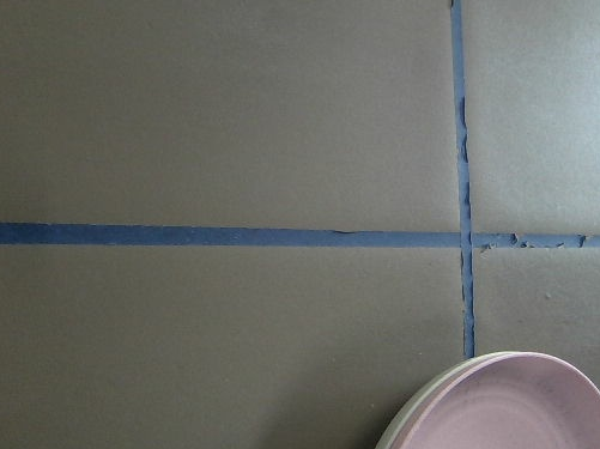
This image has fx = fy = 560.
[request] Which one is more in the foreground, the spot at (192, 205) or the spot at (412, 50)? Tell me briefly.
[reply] Going with the spot at (192, 205).
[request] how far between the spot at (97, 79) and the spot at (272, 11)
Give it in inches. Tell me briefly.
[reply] 4.4 in or so.
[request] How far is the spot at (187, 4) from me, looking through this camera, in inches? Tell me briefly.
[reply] About 11.9 in.
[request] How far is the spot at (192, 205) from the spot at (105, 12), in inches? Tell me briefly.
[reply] Approximately 4.2 in.
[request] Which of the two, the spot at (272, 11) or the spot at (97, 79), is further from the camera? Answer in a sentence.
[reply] The spot at (272, 11), it's more distant.
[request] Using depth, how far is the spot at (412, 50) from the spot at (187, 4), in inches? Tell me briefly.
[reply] ~6.1 in
